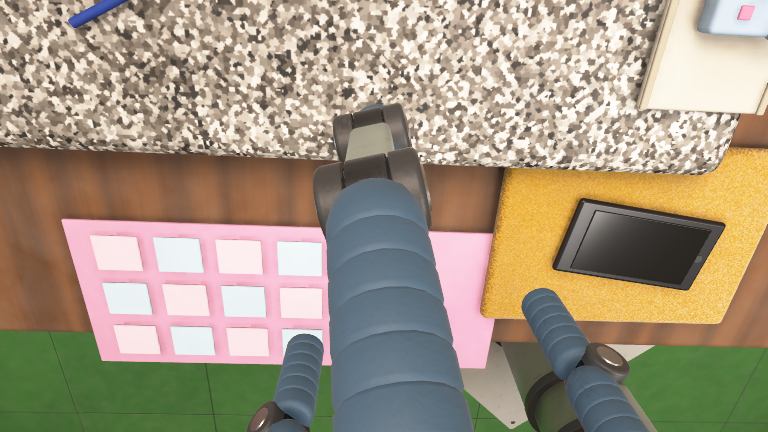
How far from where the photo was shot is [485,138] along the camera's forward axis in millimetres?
369

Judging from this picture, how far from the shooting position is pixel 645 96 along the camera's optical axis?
34.7cm

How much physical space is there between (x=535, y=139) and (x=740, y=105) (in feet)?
0.517

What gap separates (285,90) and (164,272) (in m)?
0.244

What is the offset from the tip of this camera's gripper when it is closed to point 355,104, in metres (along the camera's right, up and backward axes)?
(-0.032, 0.110, -0.180)

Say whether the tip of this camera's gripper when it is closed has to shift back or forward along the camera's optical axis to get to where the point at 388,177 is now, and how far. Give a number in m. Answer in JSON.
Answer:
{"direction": "back", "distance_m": 0.102}

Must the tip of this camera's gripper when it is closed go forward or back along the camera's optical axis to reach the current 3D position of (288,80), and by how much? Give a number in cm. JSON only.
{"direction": "forward", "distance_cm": 17.1}

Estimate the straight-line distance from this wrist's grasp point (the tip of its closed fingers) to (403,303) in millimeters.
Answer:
121

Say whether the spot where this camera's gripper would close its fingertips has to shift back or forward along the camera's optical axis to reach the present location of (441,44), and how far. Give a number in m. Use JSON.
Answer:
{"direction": "forward", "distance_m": 0.162}

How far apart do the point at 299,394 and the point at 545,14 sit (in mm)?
305

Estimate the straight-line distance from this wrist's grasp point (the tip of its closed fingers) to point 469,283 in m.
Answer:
0.321

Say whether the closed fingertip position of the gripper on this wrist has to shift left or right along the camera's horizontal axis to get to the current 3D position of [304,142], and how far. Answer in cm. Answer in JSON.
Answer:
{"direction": "left", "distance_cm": 7.4}

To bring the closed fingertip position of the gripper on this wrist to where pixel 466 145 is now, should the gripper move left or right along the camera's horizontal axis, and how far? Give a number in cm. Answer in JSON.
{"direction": "right", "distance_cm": 5.7}

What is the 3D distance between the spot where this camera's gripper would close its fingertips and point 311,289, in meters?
0.318

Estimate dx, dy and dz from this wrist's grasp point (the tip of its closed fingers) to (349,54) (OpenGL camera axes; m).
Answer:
(-0.035, 0.143, -0.164)

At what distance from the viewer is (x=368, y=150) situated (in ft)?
0.293

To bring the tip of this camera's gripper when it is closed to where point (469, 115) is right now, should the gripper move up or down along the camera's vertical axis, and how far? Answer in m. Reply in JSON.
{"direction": "up", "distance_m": 0.103}

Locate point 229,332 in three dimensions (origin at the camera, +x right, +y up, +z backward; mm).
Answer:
(-169, -127, -498)

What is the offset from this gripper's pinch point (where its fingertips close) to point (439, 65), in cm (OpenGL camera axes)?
(3.2, 13.7, -16.9)

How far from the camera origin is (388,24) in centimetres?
33.0
